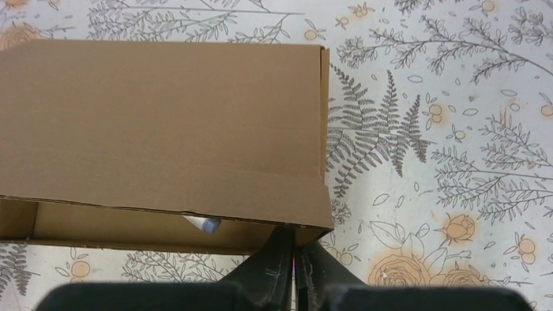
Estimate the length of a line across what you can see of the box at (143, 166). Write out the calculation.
Actual size ≈ 13.4 cm
Opposite edges: (142, 248), (147, 42)
Size in pixels = √((147 - 142)² + (248 - 42)²) = 206 px
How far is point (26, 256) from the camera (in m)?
0.232
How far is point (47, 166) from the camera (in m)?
0.120
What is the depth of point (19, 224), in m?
0.204
